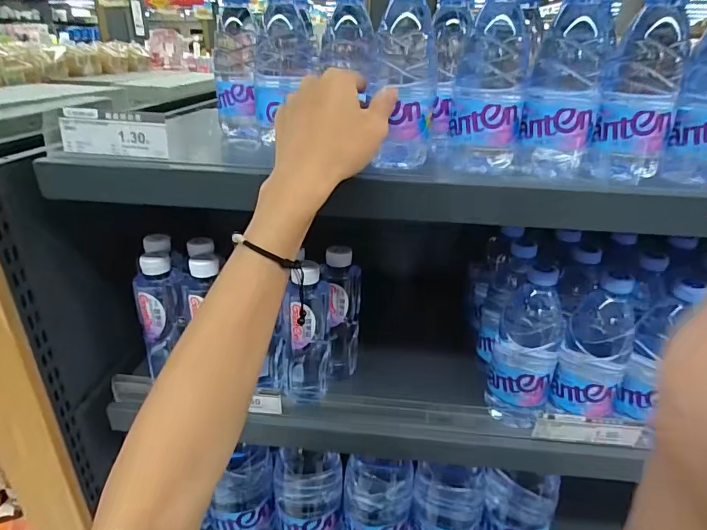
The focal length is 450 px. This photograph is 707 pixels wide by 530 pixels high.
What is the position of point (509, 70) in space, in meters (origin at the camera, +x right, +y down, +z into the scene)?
(0.135, -0.169, 0.388)

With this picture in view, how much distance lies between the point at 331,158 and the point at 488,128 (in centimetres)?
15.9

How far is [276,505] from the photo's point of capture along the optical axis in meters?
0.676

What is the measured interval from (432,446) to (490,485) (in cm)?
17.8

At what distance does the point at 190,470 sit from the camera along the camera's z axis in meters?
0.289

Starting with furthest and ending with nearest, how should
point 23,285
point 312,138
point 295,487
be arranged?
point 295,487 → point 23,285 → point 312,138

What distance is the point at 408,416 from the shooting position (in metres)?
0.534

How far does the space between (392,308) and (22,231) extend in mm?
546

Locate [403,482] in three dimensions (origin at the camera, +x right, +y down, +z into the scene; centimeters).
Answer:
(7.0, 30.7, 63.0)

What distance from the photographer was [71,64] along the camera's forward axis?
37.52 inches

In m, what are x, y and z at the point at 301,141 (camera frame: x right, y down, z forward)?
(-0.038, -0.090, 0.323)

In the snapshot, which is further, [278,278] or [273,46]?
[273,46]

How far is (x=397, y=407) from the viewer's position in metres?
0.539

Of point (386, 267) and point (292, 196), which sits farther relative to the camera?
point (386, 267)

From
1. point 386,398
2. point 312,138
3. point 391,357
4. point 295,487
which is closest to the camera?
point 312,138

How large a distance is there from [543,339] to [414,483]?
0.302m

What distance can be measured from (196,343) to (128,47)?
1.153 metres

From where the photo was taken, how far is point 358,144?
1.103 ft

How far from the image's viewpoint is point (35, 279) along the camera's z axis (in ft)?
1.560

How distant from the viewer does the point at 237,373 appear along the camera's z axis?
31.1 centimetres

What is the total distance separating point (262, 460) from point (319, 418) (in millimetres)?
163

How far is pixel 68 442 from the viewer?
21.14 inches

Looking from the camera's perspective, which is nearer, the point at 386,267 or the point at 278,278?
the point at 278,278
